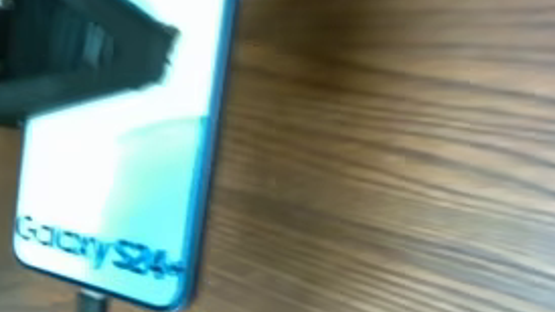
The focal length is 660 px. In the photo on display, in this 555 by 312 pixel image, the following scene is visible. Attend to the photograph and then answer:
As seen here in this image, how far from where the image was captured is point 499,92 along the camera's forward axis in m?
0.28

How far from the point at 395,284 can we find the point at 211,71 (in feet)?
0.47

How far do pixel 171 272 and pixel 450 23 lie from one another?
0.17 m

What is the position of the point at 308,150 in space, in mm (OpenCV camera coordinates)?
(13, -2, 314)

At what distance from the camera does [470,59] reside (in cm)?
28.6

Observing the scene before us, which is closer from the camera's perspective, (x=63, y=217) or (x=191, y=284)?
(x=191, y=284)

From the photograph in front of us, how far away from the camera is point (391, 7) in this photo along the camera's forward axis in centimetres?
30.6

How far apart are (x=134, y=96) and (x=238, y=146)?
140mm

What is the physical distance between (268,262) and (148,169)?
0.447ft

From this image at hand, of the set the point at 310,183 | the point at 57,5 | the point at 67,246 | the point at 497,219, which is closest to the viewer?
the point at 57,5

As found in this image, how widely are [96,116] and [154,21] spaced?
0.119 feet

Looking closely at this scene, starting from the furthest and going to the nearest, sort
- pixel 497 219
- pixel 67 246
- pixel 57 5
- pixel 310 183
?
pixel 310 183
pixel 497 219
pixel 67 246
pixel 57 5

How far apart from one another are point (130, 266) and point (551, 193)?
16.0 cm

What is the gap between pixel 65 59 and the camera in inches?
7.37

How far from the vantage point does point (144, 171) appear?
0.626 feet

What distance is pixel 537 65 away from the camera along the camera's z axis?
10.77 inches

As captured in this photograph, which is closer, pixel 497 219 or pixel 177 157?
pixel 177 157

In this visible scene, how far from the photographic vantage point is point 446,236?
27.7 cm

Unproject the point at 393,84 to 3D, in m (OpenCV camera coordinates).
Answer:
(0.047, -0.030, 0.299)

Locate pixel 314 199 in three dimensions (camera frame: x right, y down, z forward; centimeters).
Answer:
(1.6, 2.0, 30.8)

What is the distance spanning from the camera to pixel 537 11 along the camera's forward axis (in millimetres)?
277

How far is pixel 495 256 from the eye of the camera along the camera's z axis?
0.879 feet

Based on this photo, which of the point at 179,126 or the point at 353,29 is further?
the point at 353,29
